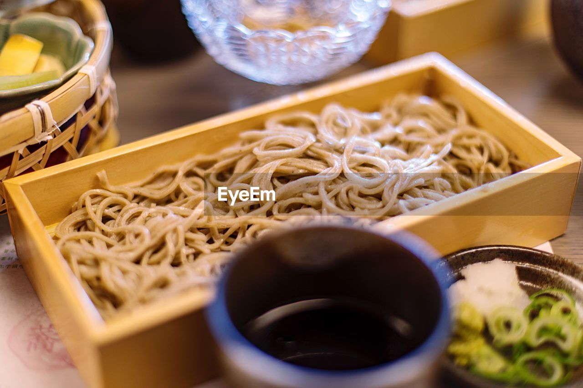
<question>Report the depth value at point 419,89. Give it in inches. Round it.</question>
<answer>Depth: 18 in.</answer>
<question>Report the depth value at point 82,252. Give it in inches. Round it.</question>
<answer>Depth: 14 in.</answer>
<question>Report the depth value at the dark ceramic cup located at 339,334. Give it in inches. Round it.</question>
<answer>Depth: 13 in.</answer>
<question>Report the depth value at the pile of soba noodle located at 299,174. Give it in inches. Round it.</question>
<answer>Depth: 16 in.</answer>
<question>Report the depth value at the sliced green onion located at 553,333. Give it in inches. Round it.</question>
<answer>Depth: 14 in.</answer>
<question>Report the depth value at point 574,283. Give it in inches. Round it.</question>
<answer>Depth: 14 in.</answer>
